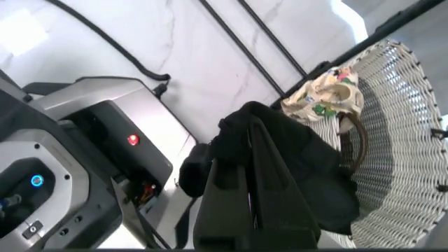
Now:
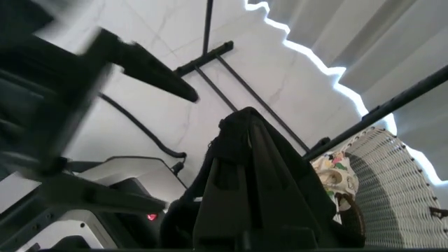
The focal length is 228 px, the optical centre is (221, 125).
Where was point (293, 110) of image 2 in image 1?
[292, 29]
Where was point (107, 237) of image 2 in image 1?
[71, 160]
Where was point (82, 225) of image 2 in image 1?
[36, 146]
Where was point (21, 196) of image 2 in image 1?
out of view
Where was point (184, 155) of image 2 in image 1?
[167, 77]
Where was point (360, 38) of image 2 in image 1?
out of view
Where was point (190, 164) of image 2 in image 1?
[175, 87]
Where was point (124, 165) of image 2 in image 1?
[96, 86]
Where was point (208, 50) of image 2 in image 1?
out of view
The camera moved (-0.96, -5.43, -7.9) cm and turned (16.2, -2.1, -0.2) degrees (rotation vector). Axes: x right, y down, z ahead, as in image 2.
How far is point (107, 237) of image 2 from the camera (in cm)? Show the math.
Same point in image 1: (71, 160)
Lens distortion: small
Without the rotation = (71, 160) rotated by (-16.2, 2.1, 0.2) degrees = (70, 229)
Disparity in x = 70 − 107 = -37 px
Pixels from centre = 70 − 221 = -151 px
Depth = (focal length × move right − pixels from centre × move ahead) / disparity = (228 × (-0.96) − (-151) × (-7.9)) / (-37) = (-218.88 − 1192.9) / (-37) = -1411.78 / (-37) = 38.2 cm
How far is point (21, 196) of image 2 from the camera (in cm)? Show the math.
Same point in image 1: out of view, so can't triangulate
Estimated depth ≈ 38.7 cm
